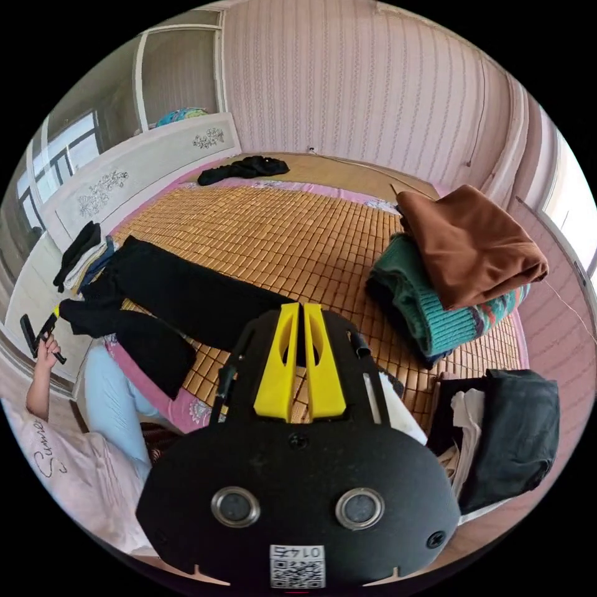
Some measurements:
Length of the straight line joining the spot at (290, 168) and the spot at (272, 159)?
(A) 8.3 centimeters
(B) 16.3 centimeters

(B) 16.3 centimeters

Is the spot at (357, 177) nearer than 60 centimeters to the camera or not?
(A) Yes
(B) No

(B) No

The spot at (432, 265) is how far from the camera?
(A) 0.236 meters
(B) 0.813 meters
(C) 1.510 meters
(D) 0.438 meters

(A) 0.236 meters

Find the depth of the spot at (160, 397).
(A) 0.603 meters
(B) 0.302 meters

(B) 0.302 meters

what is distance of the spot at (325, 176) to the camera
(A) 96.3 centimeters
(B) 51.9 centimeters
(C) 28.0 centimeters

(A) 96.3 centimeters

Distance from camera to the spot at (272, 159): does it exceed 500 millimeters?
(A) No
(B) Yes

(B) Yes

